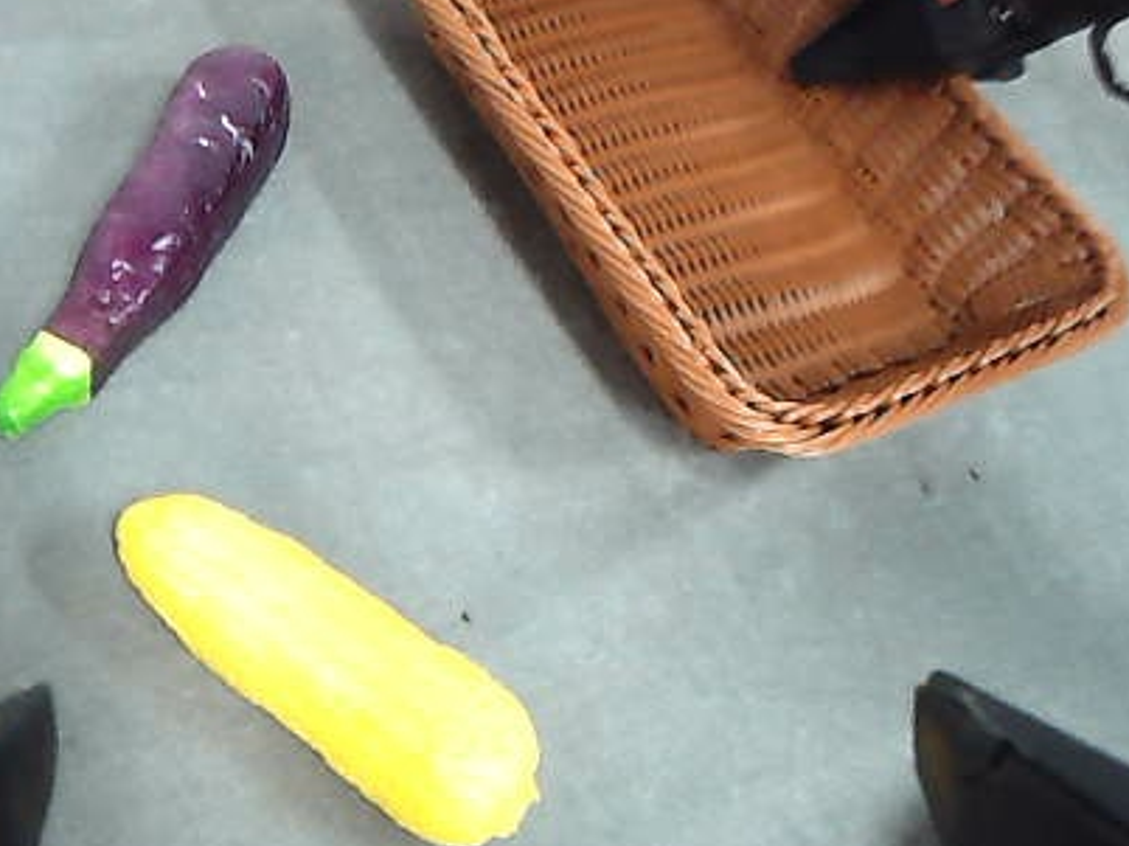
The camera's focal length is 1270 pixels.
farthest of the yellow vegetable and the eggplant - the eggplant
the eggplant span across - 3.5 cm
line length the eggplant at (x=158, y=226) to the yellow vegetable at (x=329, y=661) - 15.3 cm
